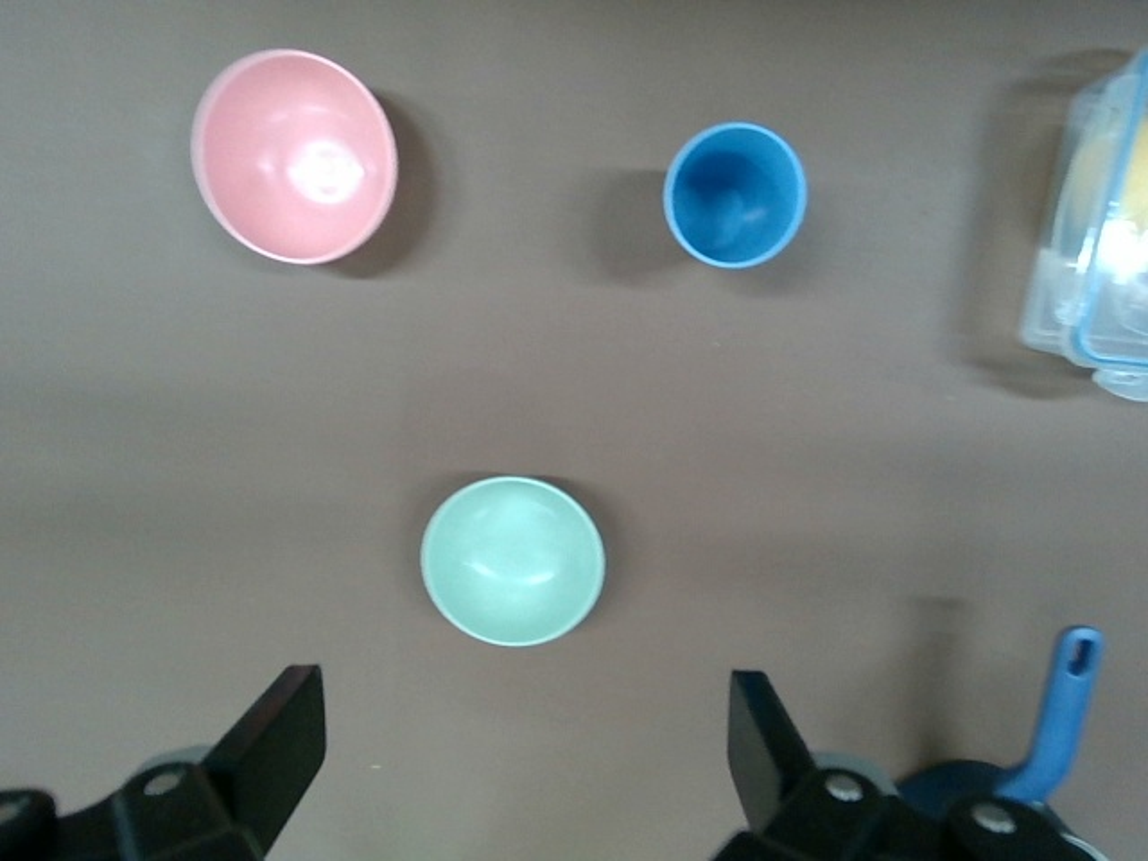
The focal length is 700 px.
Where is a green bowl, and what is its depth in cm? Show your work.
Pixel: (512, 551)
Edge pixels: (422, 561), (603, 561)
Apparent size = 603 − 422 = 181 px
Real size ≈ 14.2 cm
Distance = focal length × real size / apparent size = 700 × 14.2 / 181 = 54.9 cm
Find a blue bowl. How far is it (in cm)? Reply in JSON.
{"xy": [736, 192], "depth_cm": 50.7}
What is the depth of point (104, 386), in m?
0.556
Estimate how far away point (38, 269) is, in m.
0.537
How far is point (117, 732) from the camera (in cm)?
62.4
